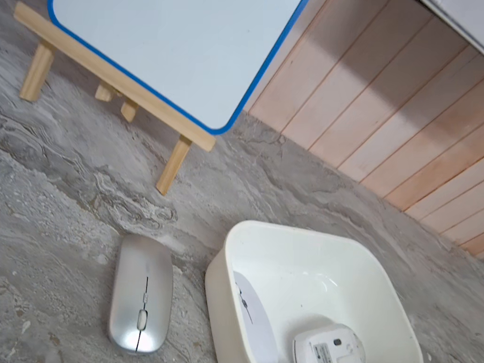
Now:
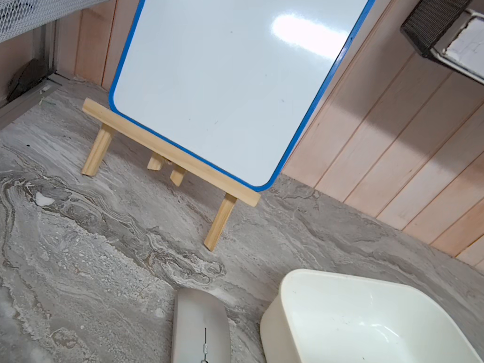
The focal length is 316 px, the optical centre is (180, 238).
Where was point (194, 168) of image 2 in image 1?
[146, 102]
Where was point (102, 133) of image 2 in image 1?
[42, 51]
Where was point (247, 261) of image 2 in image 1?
[201, 208]
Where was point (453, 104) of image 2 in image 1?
[429, 53]
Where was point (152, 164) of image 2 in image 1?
[100, 94]
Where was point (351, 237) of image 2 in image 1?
[309, 187]
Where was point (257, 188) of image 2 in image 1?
[214, 131]
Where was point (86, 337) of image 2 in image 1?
[18, 283]
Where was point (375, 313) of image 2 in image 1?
[319, 265]
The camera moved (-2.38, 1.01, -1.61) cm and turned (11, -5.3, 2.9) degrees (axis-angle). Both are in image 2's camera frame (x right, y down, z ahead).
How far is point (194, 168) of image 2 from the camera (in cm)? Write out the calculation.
In image 1: (146, 102)
Lens distortion: small, but non-square pixels can throw off triangulation
Estimated depth ≈ 34.4 cm
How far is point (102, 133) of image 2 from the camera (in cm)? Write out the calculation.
In image 1: (42, 51)
Lens distortion: small, but non-square pixels can throw off triangulation
Estimated depth ≈ 37.5 cm
